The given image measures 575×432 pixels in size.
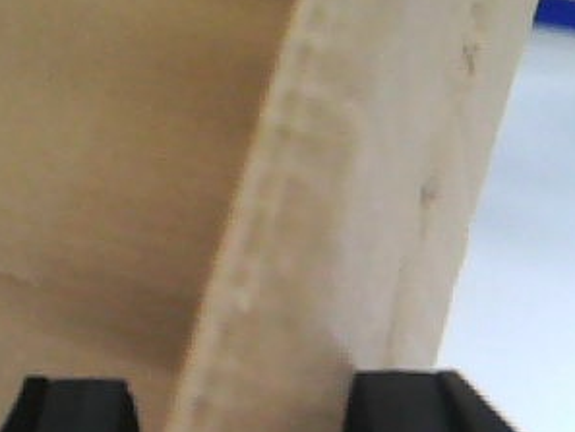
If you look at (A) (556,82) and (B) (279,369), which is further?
(A) (556,82)

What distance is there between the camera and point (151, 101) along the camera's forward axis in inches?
13.64

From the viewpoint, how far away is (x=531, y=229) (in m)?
0.614

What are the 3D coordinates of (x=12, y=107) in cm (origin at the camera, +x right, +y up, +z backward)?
(-9.8, 3.9, -33.4)

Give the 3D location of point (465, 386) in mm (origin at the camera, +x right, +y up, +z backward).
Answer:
(19, -18, -103)

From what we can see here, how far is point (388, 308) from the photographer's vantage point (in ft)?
0.451

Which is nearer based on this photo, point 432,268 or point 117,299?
point 432,268

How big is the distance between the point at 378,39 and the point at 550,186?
565mm

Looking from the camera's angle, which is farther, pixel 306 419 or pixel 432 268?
pixel 432 268

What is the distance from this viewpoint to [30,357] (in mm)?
332

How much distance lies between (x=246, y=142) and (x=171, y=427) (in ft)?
0.924

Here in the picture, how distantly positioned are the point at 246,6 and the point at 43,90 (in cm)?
8.4

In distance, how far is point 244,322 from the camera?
85 millimetres

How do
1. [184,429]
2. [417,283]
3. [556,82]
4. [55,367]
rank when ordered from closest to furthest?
[184,429], [417,283], [55,367], [556,82]

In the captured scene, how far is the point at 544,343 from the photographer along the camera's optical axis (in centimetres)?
55.8

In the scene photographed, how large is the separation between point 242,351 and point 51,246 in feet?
0.869

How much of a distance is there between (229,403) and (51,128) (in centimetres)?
26.7

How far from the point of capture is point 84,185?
1.110ft

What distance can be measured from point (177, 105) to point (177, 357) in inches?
3.70

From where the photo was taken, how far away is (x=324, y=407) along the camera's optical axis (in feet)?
0.330

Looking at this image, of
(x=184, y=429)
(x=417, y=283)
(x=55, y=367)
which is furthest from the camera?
(x=55, y=367)

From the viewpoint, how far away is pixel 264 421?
0.287ft

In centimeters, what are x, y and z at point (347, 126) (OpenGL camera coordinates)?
(0.6, 0.9, -9.4)
